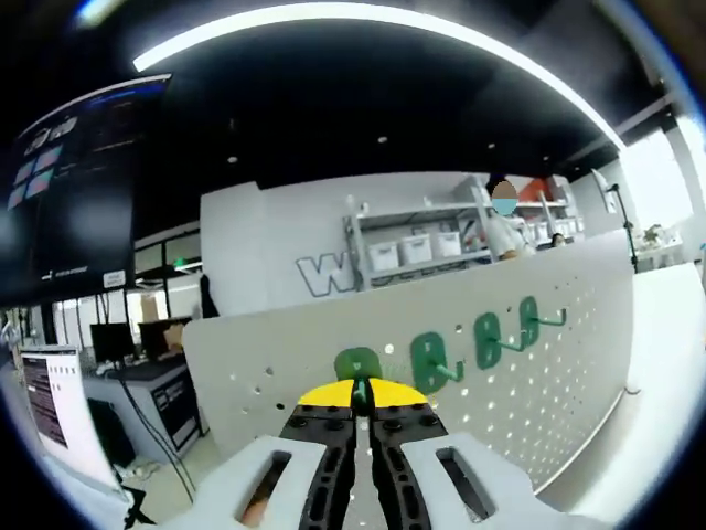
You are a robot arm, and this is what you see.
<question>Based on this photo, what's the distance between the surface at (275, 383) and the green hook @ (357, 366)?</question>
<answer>0.056m</answer>
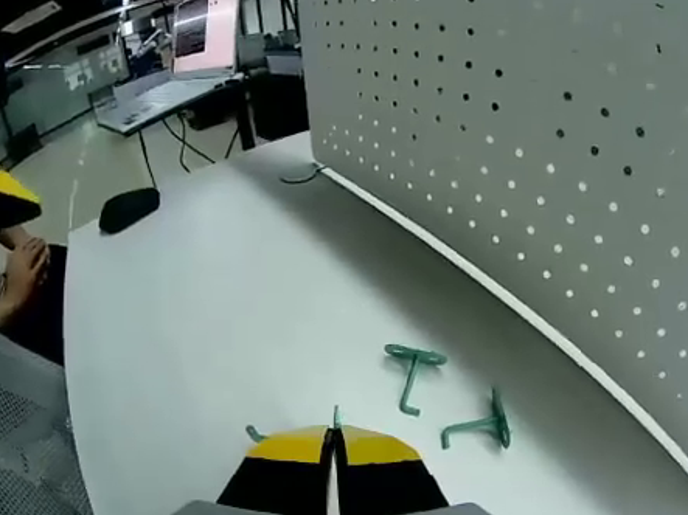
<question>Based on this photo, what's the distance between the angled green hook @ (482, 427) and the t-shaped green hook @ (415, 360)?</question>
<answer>0.068m</answer>
